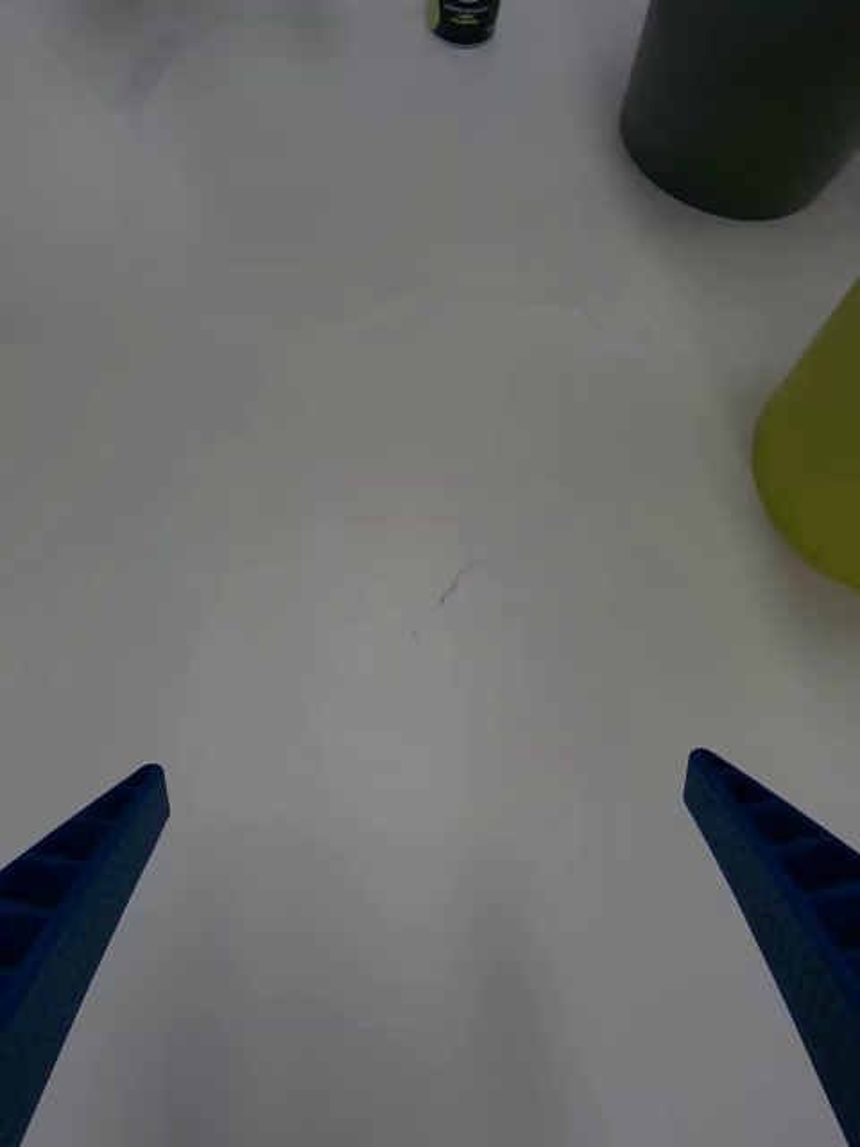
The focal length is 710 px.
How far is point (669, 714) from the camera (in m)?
0.347
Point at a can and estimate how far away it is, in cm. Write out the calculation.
Pixel: (464, 20)
Edges: (430, 24), (495, 24)
Size in pixels = 495 - 430 = 65 px
Actual size ≈ 4.8 cm
Distance from the camera = focal length · actual size / size in pixels = 710 · 4.8 / 65 = 52.4 cm
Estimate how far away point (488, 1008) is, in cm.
28.7
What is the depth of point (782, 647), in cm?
37.1
